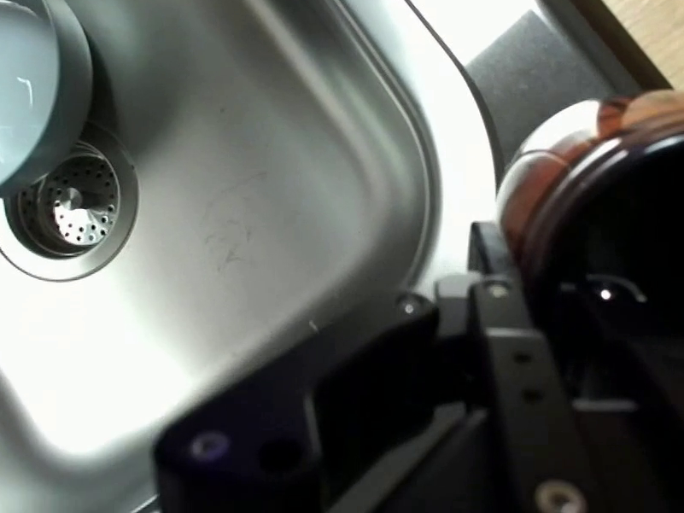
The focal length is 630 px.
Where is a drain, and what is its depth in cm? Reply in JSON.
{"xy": [60, 225], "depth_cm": 43.8}
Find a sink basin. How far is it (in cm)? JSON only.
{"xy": [287, 131], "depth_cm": 41.8}
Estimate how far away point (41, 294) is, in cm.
43.8
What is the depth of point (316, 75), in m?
0.418
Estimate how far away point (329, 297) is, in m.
0.406
